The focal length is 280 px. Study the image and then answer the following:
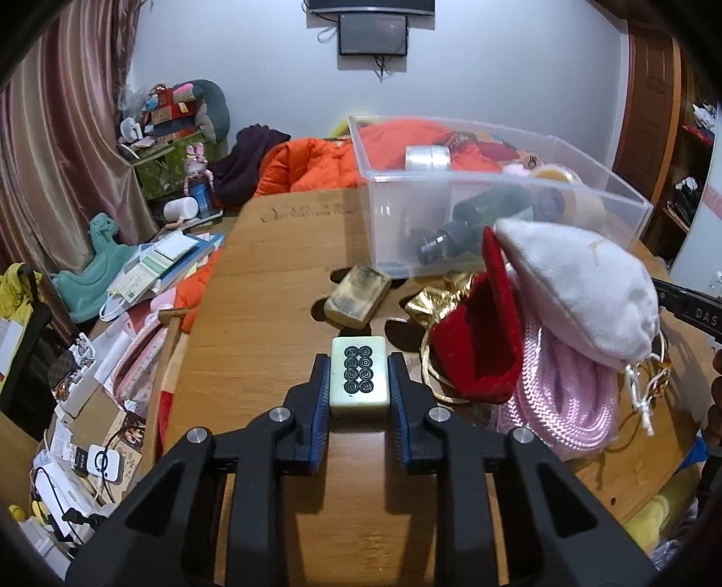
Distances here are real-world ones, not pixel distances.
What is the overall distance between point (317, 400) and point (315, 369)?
2.3cm

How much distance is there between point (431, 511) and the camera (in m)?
0.083

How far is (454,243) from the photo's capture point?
0.158m

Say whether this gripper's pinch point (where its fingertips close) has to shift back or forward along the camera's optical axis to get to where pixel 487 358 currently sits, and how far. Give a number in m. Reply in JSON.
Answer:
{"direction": "back", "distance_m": 0.023}

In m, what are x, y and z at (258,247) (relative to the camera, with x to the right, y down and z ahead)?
(-0.080, -0.034, 0.205)

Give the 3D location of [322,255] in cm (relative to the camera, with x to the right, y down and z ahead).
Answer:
(-2.7, -2.6, 19.5)

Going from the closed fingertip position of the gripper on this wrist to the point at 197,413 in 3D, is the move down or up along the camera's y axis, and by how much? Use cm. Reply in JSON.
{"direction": "down", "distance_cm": 2.7}

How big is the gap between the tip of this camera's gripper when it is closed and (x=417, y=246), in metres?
0.074

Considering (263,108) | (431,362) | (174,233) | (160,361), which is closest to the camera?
(431,362)

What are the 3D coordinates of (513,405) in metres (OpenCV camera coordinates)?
(0.062, 0.046, 0.093)

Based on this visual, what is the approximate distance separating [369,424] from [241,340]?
85 millimetres

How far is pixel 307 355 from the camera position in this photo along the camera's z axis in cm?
13.9

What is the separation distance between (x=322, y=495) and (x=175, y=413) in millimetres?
87

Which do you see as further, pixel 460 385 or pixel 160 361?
pixel 160 361

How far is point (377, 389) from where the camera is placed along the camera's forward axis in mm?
103

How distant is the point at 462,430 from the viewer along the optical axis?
0.067 metres

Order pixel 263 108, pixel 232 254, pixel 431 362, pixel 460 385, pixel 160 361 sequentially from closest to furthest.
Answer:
pixel 460 385 → pixel 431 362 → pixel 232 254 → pixel 160 361 → pixel 263 108

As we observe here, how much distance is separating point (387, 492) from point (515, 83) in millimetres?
2123

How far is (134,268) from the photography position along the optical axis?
546 mm

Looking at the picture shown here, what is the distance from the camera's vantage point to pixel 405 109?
57.29 inches

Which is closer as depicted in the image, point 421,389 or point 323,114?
point 421,389

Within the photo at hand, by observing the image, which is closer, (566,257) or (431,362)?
(566,257)

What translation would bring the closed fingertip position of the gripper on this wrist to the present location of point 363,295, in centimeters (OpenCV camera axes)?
(0.2, -3.2, 2.2)

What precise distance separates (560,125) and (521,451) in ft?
7.718

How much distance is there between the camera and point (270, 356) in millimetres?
138

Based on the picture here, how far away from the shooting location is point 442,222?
0.145 metres

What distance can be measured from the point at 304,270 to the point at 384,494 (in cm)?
14.3
